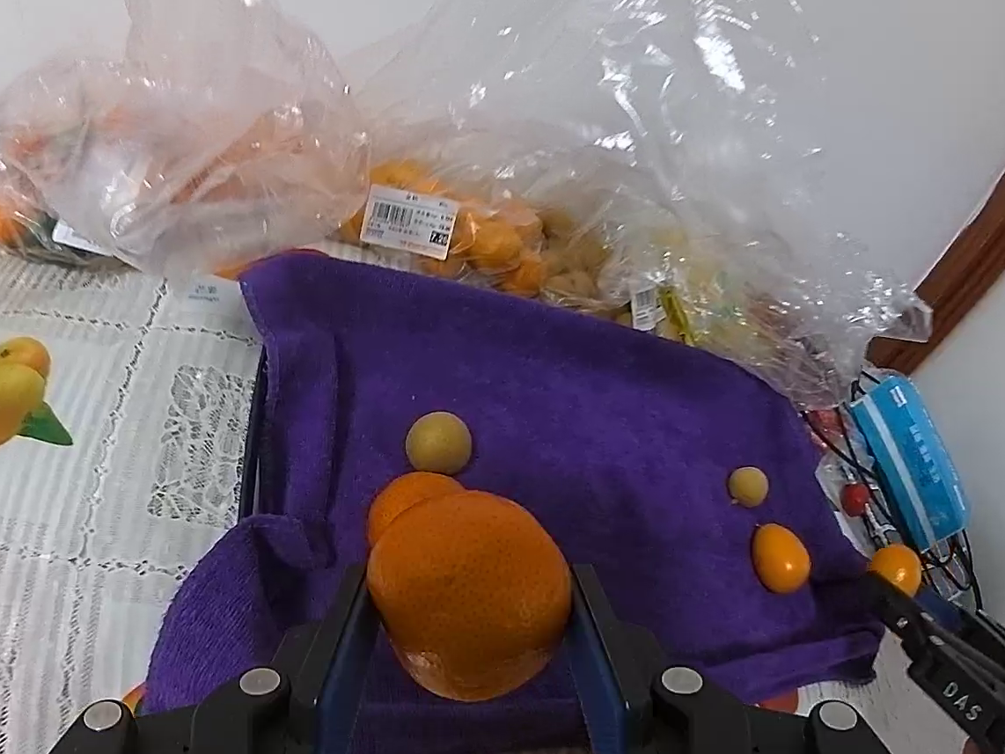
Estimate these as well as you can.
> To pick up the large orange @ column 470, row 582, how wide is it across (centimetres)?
About 3.8 cm
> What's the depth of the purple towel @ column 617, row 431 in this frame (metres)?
About 0.298 m
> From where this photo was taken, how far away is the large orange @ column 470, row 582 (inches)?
About 3.9 in
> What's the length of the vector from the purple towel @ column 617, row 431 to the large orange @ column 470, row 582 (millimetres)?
About 218 mm
